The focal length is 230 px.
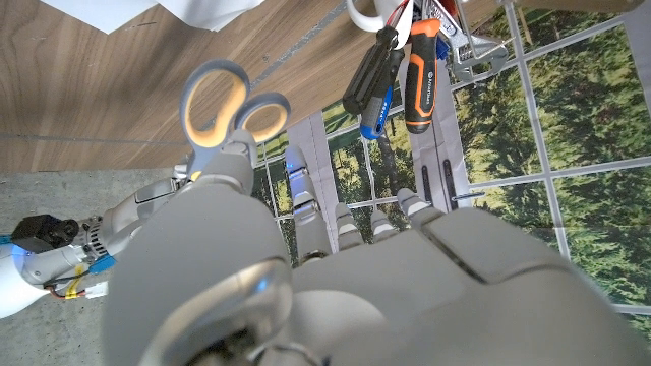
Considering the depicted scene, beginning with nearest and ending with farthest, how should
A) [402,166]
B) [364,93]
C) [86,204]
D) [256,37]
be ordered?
[364,93], [256,37], [402,166], [86,204]

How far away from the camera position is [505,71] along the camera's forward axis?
1.401ft

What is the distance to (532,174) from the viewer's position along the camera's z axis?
0.40m

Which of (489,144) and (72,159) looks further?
(72,159)

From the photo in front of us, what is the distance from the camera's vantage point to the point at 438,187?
49.1 cm

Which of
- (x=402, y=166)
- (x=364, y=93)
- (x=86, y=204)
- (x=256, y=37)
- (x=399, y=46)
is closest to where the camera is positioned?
(x=364, y=93)

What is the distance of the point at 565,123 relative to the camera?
0.38 m

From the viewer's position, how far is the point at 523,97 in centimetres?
40.9

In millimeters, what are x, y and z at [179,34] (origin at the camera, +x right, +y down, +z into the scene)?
(-189, -189, 303)

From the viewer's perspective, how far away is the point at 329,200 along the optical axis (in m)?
0.69

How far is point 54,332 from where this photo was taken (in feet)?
1.77

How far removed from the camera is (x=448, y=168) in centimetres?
47.7

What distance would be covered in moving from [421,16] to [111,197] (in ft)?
2.89

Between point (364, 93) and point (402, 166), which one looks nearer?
point (364, 93)

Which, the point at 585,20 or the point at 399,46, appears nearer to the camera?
the point at 399,46

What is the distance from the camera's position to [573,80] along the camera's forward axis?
1.216 feet

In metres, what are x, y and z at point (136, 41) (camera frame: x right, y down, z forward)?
(-0.240, -0.177, 0.296)

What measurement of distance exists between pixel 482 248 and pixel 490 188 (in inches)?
18.67

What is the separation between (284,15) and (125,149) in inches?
21.29

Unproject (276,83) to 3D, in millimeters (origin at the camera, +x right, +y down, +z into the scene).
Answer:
(-95, -204, 482)

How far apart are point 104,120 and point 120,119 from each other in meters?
0.03

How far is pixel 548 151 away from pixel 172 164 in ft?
3.26

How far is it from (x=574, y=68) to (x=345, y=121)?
0.44 metres
